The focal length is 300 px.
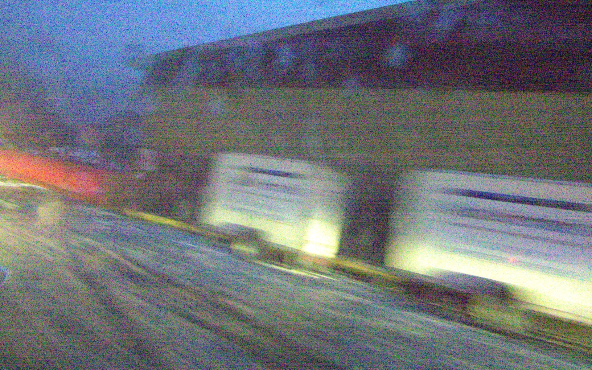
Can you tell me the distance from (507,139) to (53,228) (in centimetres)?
1040

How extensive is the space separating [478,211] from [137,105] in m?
12.1

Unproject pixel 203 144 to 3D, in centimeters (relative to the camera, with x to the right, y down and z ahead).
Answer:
(-323, -162, 1053)

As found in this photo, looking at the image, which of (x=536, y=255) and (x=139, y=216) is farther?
(x=139, y=216)

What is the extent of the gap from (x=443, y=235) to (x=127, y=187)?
11695 mm

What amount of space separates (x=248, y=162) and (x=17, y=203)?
9.27 meters

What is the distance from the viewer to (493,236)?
4.84 m

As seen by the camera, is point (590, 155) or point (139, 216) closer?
point (590, 155)

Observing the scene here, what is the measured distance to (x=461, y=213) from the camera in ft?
16.7

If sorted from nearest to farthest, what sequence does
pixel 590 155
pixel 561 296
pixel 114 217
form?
pixel 561 296
pixel 590 155
pixel 114 217

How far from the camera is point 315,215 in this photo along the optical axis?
6228 millimetres

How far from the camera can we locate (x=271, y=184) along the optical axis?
6.84 meters

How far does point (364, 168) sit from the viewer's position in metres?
7.89

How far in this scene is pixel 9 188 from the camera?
14.8 m

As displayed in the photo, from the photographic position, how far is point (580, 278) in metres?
4.28

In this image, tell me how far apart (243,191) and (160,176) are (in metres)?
5.78

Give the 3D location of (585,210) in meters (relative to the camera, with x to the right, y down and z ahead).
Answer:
(4.10, 0.23, 4.34)

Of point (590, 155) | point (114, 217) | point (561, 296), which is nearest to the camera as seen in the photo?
point (561, 296)

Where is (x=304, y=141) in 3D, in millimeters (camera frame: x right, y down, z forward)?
(208, -1411, 8704)

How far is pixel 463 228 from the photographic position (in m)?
5.07

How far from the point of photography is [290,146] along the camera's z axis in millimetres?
8932

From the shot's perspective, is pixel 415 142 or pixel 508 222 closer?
pixel 508 222

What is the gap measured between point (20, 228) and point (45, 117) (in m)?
80.9
